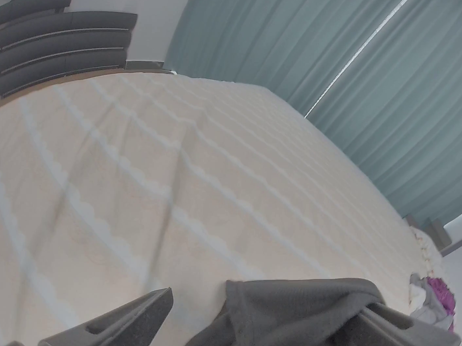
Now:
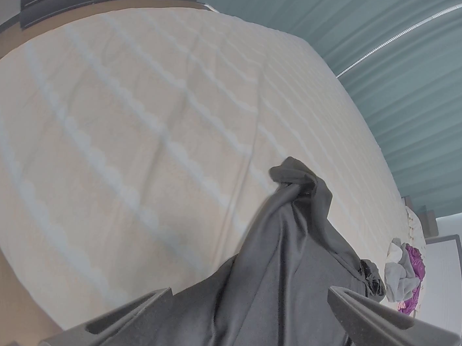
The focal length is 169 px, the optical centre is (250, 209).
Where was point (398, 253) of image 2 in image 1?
[421, 296]
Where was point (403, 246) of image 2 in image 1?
[424, 281]
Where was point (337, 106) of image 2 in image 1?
[308, 146]
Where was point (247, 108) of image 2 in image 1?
[156, 189]
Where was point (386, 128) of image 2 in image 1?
[367, 153]
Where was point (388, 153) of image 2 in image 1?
[377, 178]
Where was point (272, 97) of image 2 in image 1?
[205, 160]
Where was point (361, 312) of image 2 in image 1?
on the gripper
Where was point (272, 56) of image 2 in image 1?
[216, 108]
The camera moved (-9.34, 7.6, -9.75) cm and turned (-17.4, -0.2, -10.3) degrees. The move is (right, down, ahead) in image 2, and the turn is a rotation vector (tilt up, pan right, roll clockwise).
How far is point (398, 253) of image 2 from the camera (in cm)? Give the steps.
Match in image 1: (421, 296)
Lens distortion: too large to triangulate
Depth by eye: about 53.3 cm
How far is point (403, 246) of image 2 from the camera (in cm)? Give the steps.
Match in image 1: (424, 281)
Lens distortion: too large to triangulate
Depth by eye: about 58.0 cm
